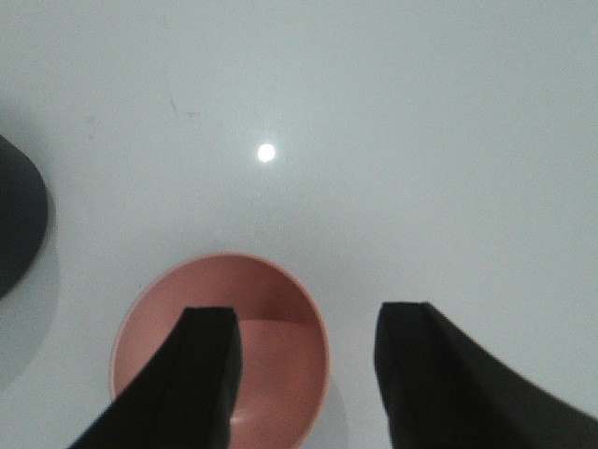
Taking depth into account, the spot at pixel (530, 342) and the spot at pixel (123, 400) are 31.2 centimetres apart.
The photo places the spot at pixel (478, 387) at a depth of 7.9 centimetres.
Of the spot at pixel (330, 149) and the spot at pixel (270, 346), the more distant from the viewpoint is the spot at pixel (330, 149).
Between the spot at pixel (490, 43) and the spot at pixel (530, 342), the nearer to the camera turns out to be the spot at pixel (530, 342).
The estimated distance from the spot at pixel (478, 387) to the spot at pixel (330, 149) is 31.6 centimetres.
